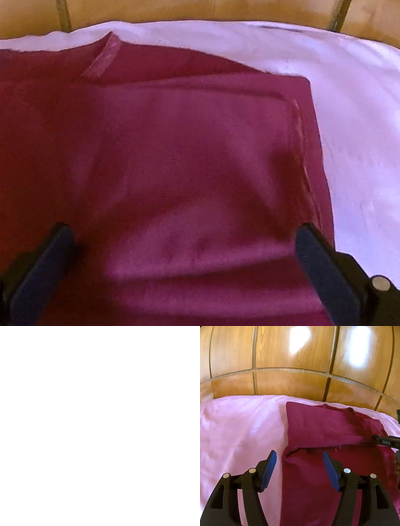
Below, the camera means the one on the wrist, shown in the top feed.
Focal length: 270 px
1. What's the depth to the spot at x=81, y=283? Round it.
That's 11 cm.
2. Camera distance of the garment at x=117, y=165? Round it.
About 14 cm from the camera.
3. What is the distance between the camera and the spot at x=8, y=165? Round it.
Somewhere near 13 cm.
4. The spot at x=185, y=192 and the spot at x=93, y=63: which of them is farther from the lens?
The spot at x=93, y=63 is the farther one.
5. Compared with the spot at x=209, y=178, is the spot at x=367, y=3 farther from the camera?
yes
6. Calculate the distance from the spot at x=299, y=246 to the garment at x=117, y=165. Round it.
I'd say 10 cm.
